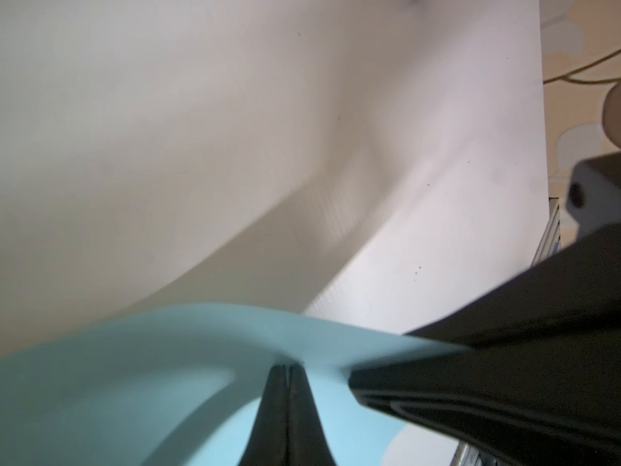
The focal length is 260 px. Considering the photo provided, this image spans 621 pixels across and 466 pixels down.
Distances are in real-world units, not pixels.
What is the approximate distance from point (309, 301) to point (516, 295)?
7.2cm

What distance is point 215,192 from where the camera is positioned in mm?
83

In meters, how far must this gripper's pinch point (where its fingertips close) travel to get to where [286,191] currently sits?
0.07

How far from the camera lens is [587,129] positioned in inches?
16.71

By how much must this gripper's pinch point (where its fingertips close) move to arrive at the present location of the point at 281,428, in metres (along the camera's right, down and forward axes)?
(0.001, -0.003, -0.029)

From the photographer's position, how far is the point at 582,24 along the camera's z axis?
37.4 centimetres

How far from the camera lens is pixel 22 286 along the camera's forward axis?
2.18 inches

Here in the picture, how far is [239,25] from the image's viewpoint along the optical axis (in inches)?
3.29

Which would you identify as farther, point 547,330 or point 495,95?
point 495,95

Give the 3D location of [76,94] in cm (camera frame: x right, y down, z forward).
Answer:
(-5.7, -3.2, 5.8)

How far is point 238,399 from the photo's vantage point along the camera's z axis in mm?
96

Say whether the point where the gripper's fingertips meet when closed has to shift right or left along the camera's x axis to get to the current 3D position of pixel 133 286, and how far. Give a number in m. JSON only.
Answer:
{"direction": "left", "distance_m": 0.043}

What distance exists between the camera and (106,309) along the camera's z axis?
0.07m

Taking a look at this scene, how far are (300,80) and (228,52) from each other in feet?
0.10

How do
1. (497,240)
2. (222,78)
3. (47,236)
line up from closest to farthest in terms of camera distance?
(47,236) < (222,78) < (497,240)

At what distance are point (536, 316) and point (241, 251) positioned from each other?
0.09 meters

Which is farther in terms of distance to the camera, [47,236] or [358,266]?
[358,266]

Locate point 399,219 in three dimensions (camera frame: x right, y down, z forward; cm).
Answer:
(5.2, -0.8, 15.9)

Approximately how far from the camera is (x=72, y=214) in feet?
0.20

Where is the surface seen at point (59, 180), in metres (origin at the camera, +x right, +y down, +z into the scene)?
(-0.061, -0.012, 0.057)

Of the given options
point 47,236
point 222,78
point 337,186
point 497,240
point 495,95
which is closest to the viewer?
point 47,236

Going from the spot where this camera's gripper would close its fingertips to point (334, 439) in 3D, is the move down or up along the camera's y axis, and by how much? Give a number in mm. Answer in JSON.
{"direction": "down", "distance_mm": 48}

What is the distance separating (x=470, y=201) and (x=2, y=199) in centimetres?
26.8

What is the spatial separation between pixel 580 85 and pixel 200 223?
0.56 metres

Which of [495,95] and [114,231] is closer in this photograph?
[114,231]

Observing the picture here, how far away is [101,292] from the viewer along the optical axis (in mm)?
66

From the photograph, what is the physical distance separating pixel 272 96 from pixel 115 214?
64 mm
